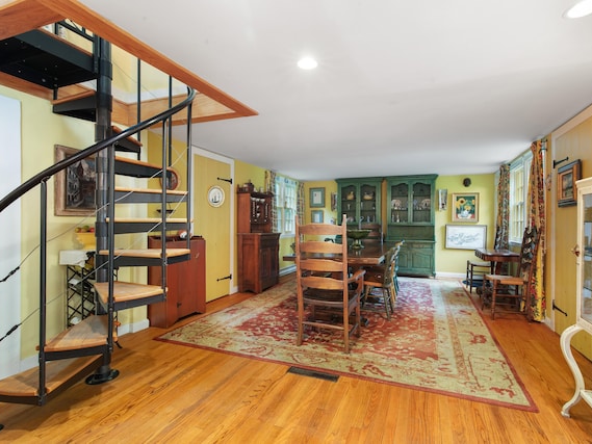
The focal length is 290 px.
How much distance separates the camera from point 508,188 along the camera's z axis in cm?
492

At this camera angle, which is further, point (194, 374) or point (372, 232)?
point (372, 232)

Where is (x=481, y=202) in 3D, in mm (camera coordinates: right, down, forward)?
(4013, -427, 6204)

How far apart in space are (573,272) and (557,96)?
1.68 meters

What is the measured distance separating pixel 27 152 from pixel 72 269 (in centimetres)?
102

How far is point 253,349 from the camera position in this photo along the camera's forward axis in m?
2.78

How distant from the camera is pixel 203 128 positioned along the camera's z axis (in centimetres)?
352

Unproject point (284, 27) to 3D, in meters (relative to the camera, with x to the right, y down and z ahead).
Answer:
(-0.06, -1.06, 1.62)

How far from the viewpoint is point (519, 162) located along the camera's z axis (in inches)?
180

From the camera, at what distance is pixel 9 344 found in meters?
2.36

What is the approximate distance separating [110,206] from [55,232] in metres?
1.33

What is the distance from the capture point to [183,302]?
3.62 metres

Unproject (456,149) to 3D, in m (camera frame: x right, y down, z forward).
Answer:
(2.37, -1.07, 4.25)

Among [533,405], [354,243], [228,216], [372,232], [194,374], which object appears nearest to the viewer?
[533,405]

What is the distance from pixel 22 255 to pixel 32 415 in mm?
1179

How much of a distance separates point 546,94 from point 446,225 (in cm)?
448

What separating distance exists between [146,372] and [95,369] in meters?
0.41

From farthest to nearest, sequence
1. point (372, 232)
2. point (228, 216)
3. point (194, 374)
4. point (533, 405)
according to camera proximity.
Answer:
point (372, 232), point (228, 216), point (194, 374), point (533, 405)

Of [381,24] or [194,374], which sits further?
[194,374]

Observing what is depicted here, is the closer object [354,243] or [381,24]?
[381,24]

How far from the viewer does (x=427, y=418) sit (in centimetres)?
177

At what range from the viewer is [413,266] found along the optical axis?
6401mm

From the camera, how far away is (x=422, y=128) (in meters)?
3.35
